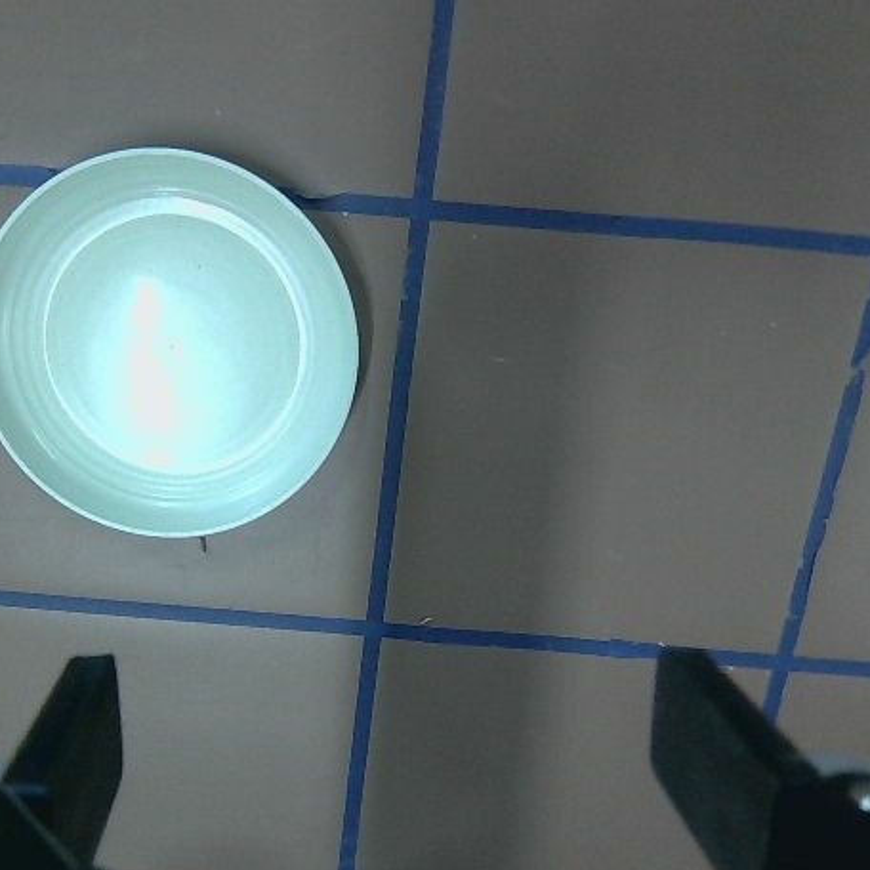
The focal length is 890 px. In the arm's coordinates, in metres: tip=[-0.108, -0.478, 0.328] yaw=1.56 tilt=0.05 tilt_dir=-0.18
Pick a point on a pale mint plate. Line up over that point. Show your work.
Pale mint plate: pixel (163, 323)
Spot straight below the gripper: (360, 378)
Gap right in the picture ~ -0.102 m
Gap up in the picture ~ 0.029 m
Picture right, in the arm's axes = (cos(yaw), sin(yaw)) = (cos(1.56), sin(1.56)) = (0.011, 1.000)
Picture up, in the arm's axes = (-sin(yaw), cos(yaw)) = (-1.000, 0.011)
Move = gap right * picture right + gap up * picture up = -0.102 * (0.011, 1.000) + 0.029 * (-1.000, 0.011) = (-0.030, -0.102) m
Goal = tip + move = (-0.108, -0.478) + (-0.030, -0.102) = (-0.138, -0.580) m
Distance to move = sqrt((-0.030)**2 + (-0.102)**2) = 0.106 m
Lined up to begin with (within 0.02 m)? 0.106 >= 0.02, so no
